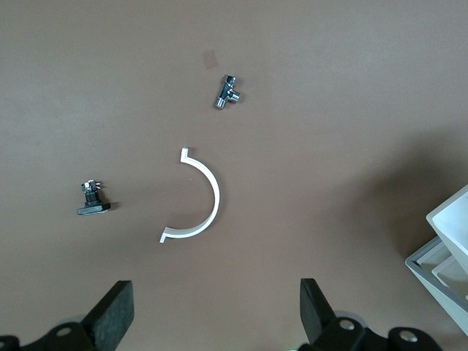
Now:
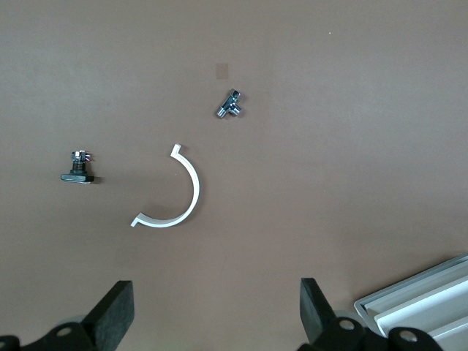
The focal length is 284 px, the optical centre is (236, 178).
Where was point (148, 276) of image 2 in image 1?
[190, 287]
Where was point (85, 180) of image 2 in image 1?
[102, 209]
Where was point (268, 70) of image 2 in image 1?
[257, 45]
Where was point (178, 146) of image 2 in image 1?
[185, 150]
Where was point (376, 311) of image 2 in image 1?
[432, 264]
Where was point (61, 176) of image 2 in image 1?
[78, 211]
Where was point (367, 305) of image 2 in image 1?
[419, 260]
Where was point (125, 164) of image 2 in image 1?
[137, 182]
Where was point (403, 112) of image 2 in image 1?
[411, 50]
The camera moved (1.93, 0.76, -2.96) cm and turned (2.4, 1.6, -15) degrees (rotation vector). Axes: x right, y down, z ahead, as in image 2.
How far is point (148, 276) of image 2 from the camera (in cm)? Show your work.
In image 1: (190, 287)
Lens distortion: small
With the camera's turn undone = (190, 287) rotated by (-2.4, -1.6, 15) degrees = (152, 284)
Parallax in y = 284 − 276 = 8 px, too small to triangulate
Depth ≈ 61.8 cm
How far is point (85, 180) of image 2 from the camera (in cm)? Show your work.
In image 1: (102, 209)
Lens distortion: small
With the camera's turn undone = (102, 209) rotated by (-2.4, -1.6, 15) degrees = (87, 184)
Parallax in y = 184 − 180 = 4 px, too small to triangulate
Depth ≈ 56.6 cm
